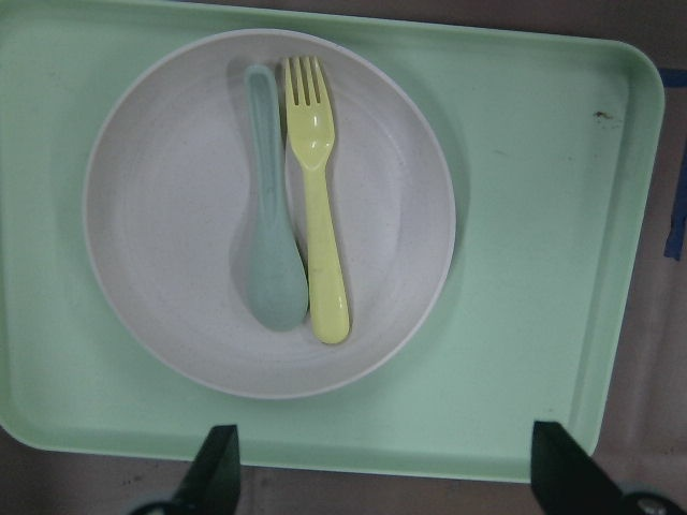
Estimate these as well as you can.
**Question:** Estimate the distance from the fingertips to the fork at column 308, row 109. No need to be exact. Write numbers in words.
**Answer:** Eighteen centimetres.

